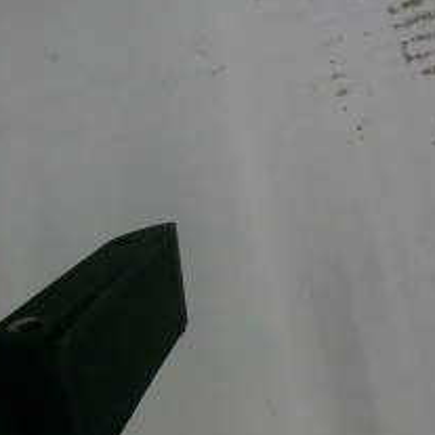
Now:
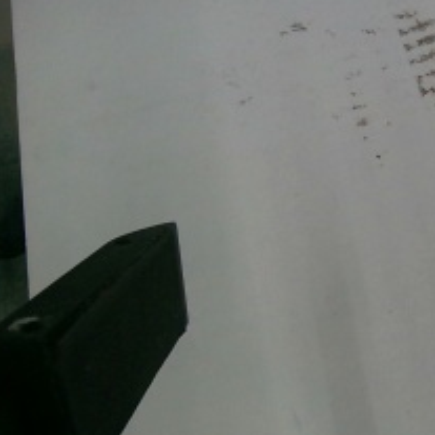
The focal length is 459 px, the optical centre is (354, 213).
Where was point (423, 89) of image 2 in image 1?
[408, 55]
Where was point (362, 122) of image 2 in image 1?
[342, 92]
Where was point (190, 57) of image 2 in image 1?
[158, 26]
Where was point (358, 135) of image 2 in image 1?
[337, 106]
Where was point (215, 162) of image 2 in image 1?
[185, 137]
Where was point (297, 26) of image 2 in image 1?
out of view
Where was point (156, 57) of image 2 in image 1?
[123, 26]
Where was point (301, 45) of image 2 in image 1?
[277, 10]
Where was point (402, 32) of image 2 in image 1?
out of view
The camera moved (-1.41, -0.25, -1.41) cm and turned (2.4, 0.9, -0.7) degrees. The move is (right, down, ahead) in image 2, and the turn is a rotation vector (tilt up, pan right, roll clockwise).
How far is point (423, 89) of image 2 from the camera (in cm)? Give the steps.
Same point in image 1: (408, 55)
Lens distortion: small
Corrected for the turn = (408, 55) rotated by (-2.4, -0.9, 0.7) degrees = (402, 77)
Parallax in x = 402 − 423 = -21 px
Pixels from centre = 402 − 354 = 48 px
Depth = (focal length × move right − pixels from centre × move ahead) ÷ parallax = (459 × (-1.41) − 48 × (-1.41)) ÷ (-21) = (-647.19 − (-67.68)) ÷ (-21) = -579.51 ÷ (-21) = 27.6 cm
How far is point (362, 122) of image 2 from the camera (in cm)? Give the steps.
Same point in image 1: (342, 92)
Lens distortion: small
Corrected for the turn = (342, 92) rotated by (-2.4, -0.9, 0.7) degrees = (336, 112)
Parallax in x = 336 − 362 = -26 px
Pixels from centre = 336 − 354 = -18 px
Depth = (focal length × move right − pixels from centre × move ahead) ÷ parallax = (459 × (-1.41) − (-18) × (-1.41)) ÷ (-26) = (-647.19 − 25.38) ÷ (-26) = -672.57 ÷ (-26) = 25.9 cm
